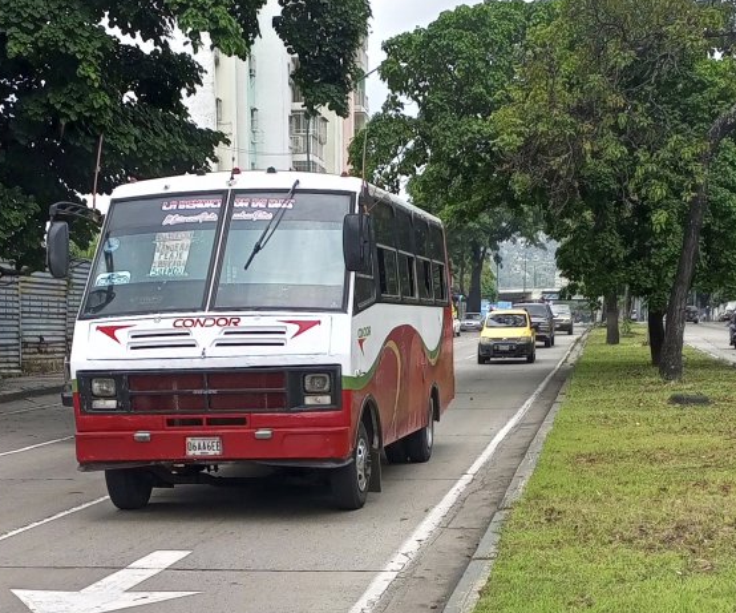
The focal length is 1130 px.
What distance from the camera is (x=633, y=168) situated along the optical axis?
2332 centimetres

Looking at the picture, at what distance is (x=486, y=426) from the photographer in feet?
58.4

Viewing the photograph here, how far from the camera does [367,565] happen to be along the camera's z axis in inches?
316

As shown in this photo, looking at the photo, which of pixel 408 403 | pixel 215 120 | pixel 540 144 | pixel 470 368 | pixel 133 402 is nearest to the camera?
pixel 133 402

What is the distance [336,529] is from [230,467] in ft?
12.8

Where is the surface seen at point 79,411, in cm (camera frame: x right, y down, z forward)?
(-246, 89, 961)

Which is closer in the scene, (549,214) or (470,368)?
(549,214)

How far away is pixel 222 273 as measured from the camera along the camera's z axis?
981 centimetres

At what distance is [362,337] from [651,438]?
211 inches

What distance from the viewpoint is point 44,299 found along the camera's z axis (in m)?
31.9

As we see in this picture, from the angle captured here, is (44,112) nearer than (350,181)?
No

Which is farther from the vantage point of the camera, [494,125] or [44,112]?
[494,125]

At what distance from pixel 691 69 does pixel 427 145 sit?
619 cm

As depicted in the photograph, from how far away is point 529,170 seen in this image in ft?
74.1

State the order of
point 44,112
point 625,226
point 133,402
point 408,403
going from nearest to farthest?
point 133,402 → point 408,403 → point 44,112 → point 625,226

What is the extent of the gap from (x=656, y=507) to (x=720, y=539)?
1286mm

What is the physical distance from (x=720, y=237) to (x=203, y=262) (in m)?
18.3

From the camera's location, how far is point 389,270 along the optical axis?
11744 mm

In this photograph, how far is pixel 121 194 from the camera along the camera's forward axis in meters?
10.5

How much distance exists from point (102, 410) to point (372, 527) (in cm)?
248

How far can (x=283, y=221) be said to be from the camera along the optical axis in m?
10.0

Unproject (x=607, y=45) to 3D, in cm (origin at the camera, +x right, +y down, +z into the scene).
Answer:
(425, -462, 2005)

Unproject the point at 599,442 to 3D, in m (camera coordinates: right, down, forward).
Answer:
(2.78, 1.63, 13.56)
